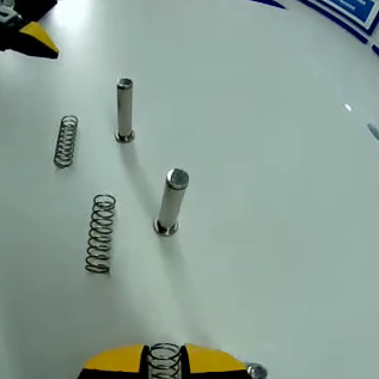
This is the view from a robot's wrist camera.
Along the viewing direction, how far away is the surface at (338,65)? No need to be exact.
Approximately 20 in
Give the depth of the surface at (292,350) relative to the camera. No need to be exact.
Approximately 6 in
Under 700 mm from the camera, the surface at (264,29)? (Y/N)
Y
